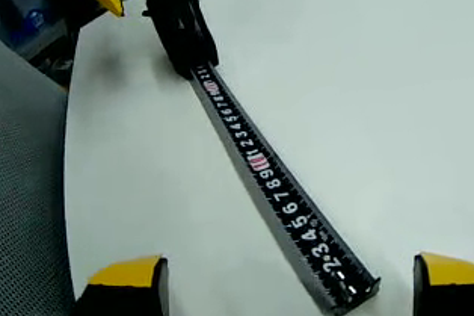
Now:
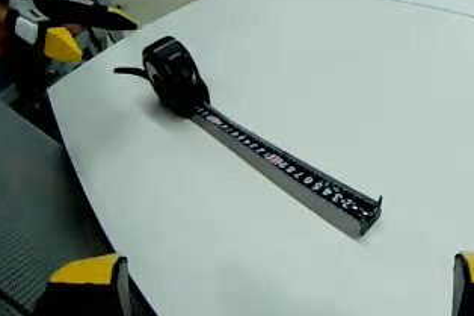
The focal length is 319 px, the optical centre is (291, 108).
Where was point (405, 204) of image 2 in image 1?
hidden
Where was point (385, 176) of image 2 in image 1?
[409, 219]
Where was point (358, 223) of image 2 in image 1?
[335, 295]
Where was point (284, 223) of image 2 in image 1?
[244, 254]
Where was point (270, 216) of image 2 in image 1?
[231, 239]
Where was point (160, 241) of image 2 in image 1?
[108, 230]
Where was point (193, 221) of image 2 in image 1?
[146, 217]
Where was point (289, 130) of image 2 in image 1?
[298, 116]
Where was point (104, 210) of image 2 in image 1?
[73, 177]
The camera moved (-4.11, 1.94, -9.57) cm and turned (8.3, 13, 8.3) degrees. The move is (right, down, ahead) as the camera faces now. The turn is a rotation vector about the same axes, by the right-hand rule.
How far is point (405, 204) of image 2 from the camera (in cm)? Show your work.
In image 1: hidden, so can't triangulate
Depth ≈ 22.7 cm
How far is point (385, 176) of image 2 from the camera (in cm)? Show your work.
In image 1: (409, 219)
Lens distortion: too large to triangulate
Depth ≈ 25.3 cm
